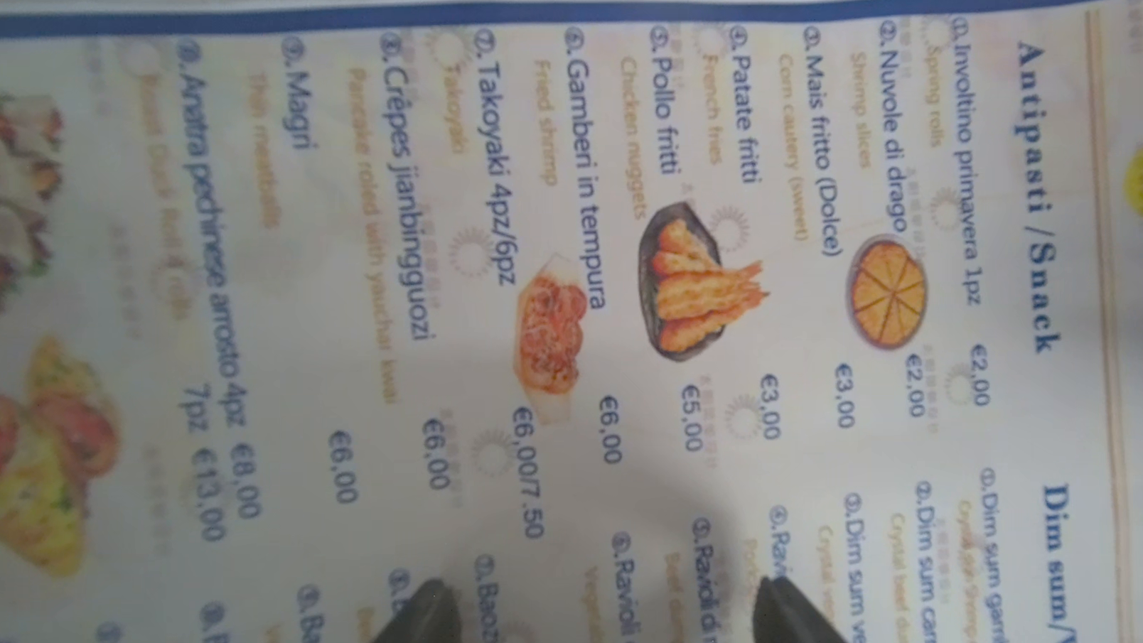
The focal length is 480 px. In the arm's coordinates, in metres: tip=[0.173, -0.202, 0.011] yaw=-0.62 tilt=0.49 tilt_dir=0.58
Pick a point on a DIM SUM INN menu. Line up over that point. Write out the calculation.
DIM SUM INN menu: at (630, 168)
Spot straight below the gripper: (593, 593)
Gap right in the picture ~ 0.007 m
Gap up in the picture ~ 0.078 m
Picture right, in the arm's axes = (cos(yaw), sin(yaw)) = (cos(-0.62), sin(-0.62)) = (0.814, -0.581)
Picture up, in the arm's axes = (-sin(yaw), cos(yaw)) = (0.581, 0.814)
Move = gap right * picture right + gap up * picture up = 0.007 * (0.814, -0.581) + 0.078 * (0.581, 0.814) = (0.051, 0.059) m
Target = tip + move = (0.173, -0.202) + (0.051, 0.059) = (0.224, -0.143) m
Distance to move = sqrt(0.051**2 + 0.059**2) = 0.078 m
Already lined up (within 0.02 m)? 0.078 >= 0.02, so no
